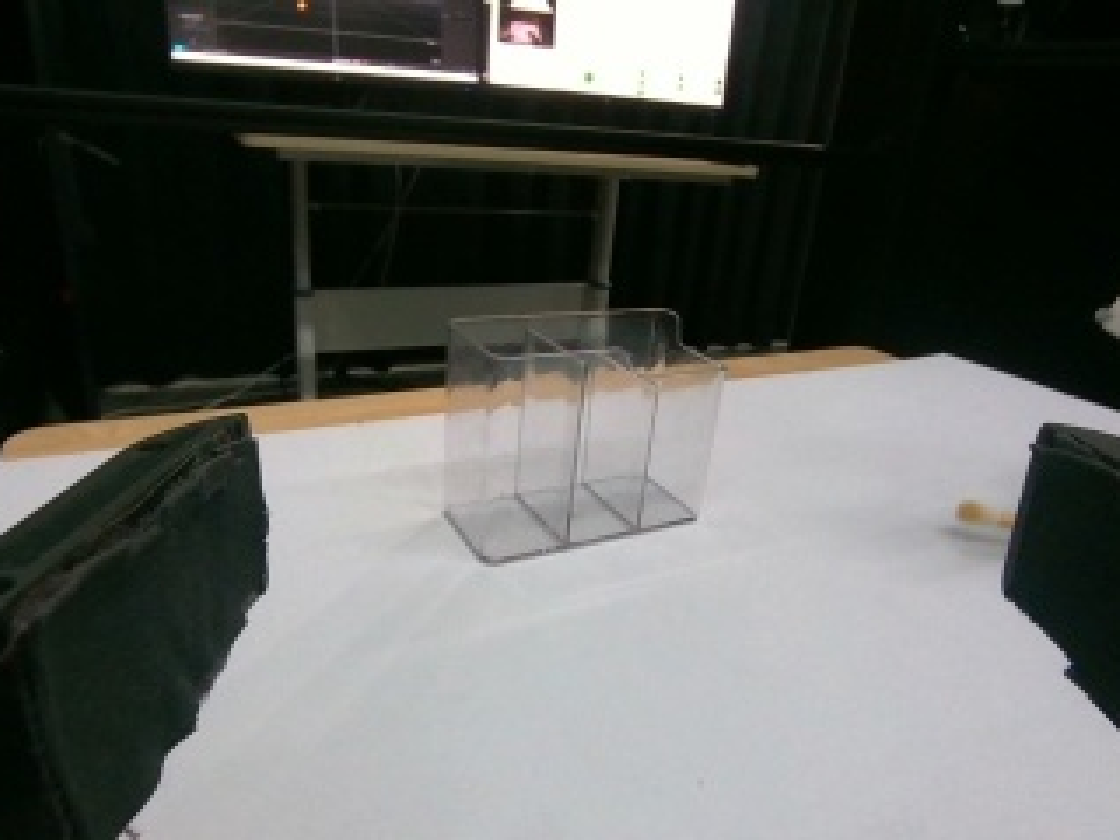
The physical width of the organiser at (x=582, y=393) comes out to 131 millimeters.
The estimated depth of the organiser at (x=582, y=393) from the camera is 339 millimeters.
